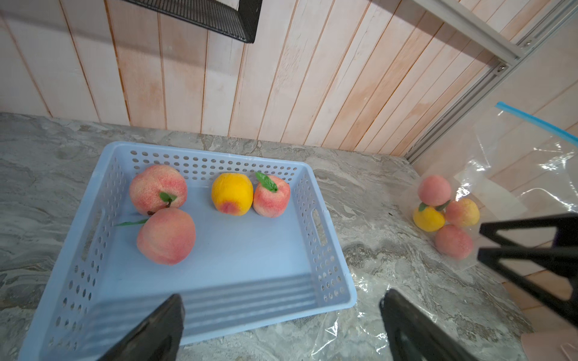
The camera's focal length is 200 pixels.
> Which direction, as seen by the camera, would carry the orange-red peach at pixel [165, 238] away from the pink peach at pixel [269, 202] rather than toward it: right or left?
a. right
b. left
b
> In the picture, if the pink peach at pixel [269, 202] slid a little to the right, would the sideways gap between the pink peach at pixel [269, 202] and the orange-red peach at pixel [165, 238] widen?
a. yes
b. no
a
